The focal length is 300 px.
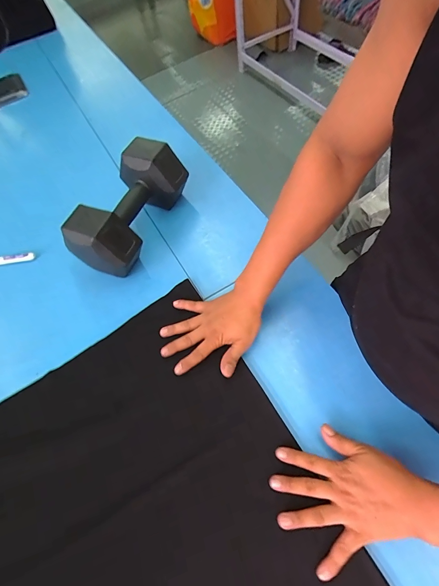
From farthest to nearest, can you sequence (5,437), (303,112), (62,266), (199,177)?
(303,112), (199,177), (62,266), (5,437)

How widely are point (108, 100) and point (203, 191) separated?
69.0 centimetres

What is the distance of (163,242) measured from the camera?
0.613 m

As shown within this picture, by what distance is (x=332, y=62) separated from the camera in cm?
221.8

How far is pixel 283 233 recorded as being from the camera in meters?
0.438

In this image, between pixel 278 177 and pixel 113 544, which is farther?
pixel 278 177

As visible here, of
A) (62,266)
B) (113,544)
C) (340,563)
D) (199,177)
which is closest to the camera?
(340,563)

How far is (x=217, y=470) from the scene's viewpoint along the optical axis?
0.394m

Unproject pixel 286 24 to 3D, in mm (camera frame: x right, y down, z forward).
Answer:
(456, -1808, 2118)

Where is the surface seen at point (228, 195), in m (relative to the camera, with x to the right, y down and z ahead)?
(0.020, -0.214, 0.679)

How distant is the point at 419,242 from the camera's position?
10.07 inches

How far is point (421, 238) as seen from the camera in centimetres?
25.3

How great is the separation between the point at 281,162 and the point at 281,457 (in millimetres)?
2040

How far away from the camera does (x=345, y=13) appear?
5.539 ft

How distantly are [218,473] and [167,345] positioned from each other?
7.90 inches

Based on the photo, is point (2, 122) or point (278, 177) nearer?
point (2, 122)

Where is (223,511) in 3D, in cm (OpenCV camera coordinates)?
(0.5, 27.4, 37.1)

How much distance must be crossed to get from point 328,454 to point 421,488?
0.374 ft

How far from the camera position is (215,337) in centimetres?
47.4

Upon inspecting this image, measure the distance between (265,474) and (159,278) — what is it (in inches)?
14.70

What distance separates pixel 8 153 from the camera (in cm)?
118.9

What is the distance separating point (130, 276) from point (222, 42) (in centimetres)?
239.0

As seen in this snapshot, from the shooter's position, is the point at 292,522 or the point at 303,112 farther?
the point at 303,112
